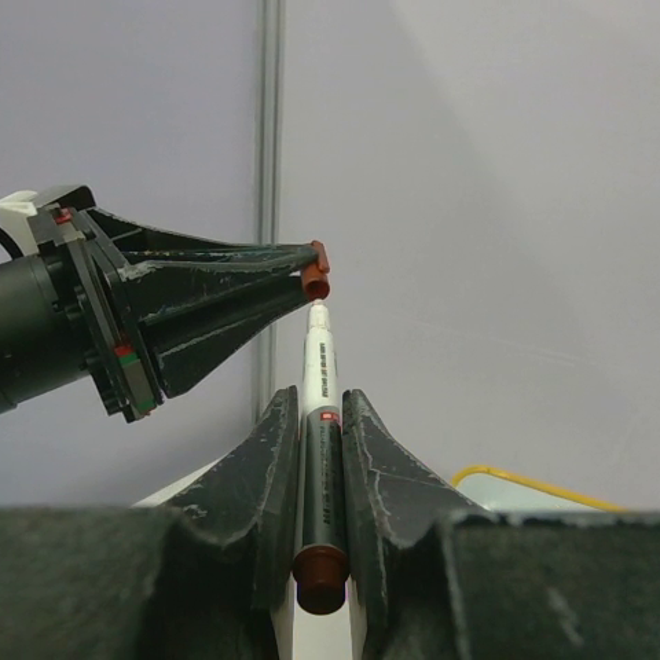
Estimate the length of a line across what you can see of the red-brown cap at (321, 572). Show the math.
True size ≈ 1.1 cm
Edge pixels: (321, 546), (321, 613)
Size in pixels = 613 − 546 = 67 px
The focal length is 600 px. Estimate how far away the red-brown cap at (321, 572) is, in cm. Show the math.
Distance from the camera = focal length × true size ÷ size in pixels = 600 × 1.1 ÷ 67 = 9.9 cm
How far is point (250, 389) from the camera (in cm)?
104.5
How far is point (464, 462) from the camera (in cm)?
87.1
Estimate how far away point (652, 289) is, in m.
0.682
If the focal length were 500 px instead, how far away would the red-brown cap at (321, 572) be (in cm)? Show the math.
Distance from the camera = focal length × true size ÷ size in pixels = 500 × 1.1 ÷ 67 = 8.2 cm
